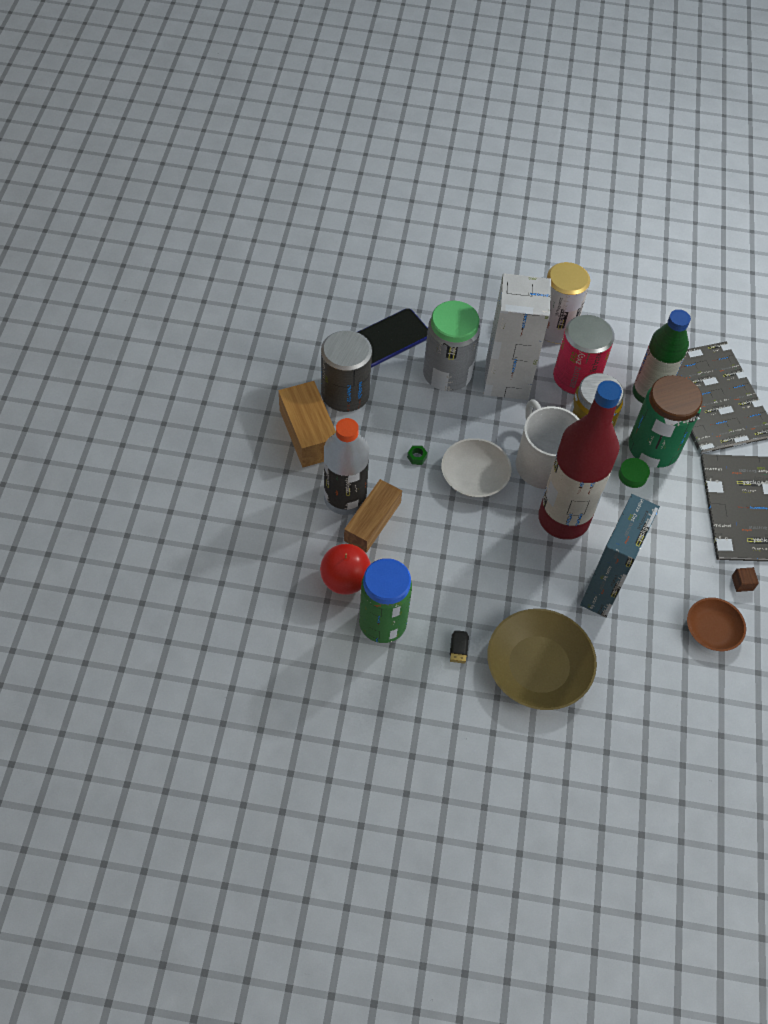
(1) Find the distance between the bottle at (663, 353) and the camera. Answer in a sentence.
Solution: The scene depth at the bottle at (663, 353) is 1.6 meters.
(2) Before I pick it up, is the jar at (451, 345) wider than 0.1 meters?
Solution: Nope.
